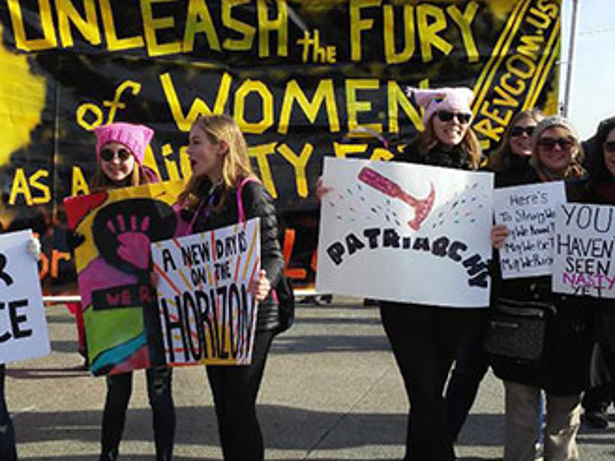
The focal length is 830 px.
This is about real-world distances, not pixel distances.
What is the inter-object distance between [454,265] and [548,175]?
674 mm

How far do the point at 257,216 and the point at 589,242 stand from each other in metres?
1.47

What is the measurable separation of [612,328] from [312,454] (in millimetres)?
1758

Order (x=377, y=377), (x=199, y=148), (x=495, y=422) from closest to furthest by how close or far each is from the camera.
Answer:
(x=199, y=148) → (x=495, y=422) → (x=377, y=377)

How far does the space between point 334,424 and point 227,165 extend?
222 cm

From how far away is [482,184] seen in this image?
150 inches

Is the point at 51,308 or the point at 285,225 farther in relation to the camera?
the point at 51,308

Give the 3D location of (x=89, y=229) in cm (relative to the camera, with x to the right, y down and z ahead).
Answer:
(-103, 0, 386)

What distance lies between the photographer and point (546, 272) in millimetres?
3752

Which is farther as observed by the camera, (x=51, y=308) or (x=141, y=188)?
(x=51, y=308)

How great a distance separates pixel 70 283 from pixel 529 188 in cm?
347

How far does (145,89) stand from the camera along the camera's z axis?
595 cm

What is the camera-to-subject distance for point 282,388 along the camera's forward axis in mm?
5848

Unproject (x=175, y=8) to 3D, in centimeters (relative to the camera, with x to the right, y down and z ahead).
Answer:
(-96, -161, 591)

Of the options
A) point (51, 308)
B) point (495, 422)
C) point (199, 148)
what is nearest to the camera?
point (199, 148)

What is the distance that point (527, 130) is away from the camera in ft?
14.0

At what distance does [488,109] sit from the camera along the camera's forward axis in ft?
21.0

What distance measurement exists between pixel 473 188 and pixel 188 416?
2.46m

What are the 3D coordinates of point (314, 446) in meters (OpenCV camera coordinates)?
(0.03, 1.22, 4.71)

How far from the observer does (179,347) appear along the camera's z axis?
144 inches

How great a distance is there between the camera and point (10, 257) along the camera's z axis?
3.76m

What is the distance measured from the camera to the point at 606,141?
3.81 meters
